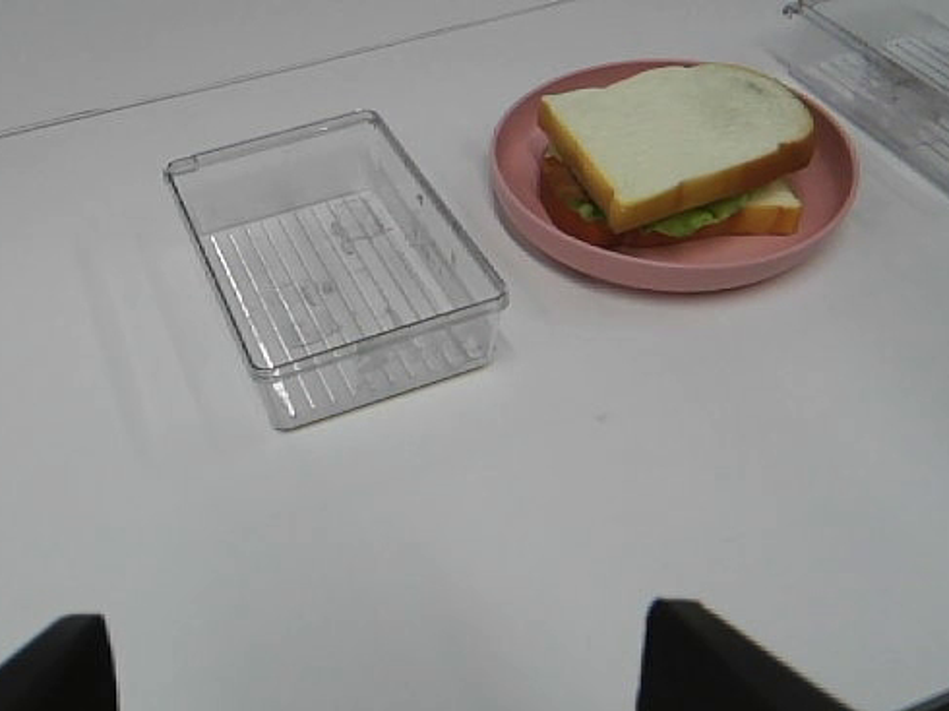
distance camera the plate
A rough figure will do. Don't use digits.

Fifty-three centimetres.

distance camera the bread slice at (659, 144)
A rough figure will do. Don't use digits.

Fifty-three centimetres.

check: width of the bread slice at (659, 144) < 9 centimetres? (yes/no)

No.

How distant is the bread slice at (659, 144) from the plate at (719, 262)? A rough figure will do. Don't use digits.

Seven centimetres.

